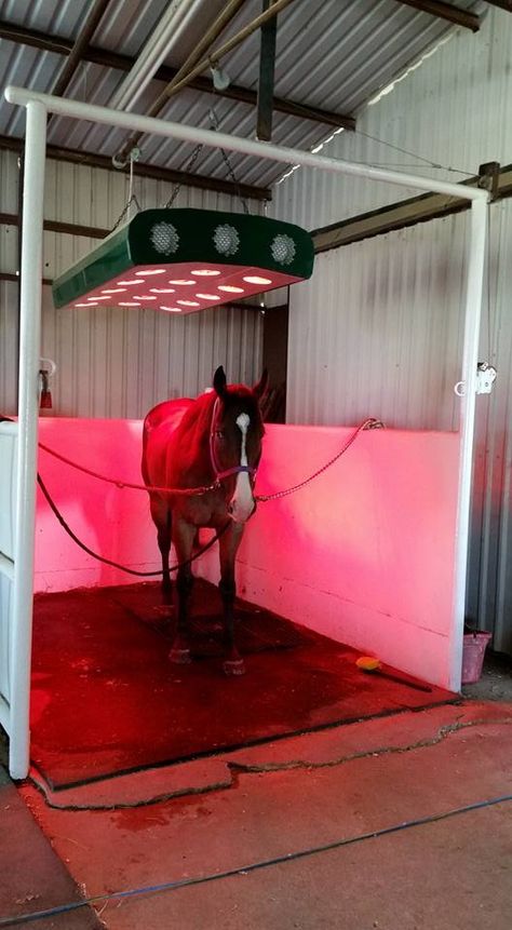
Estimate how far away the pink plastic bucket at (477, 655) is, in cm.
388.1
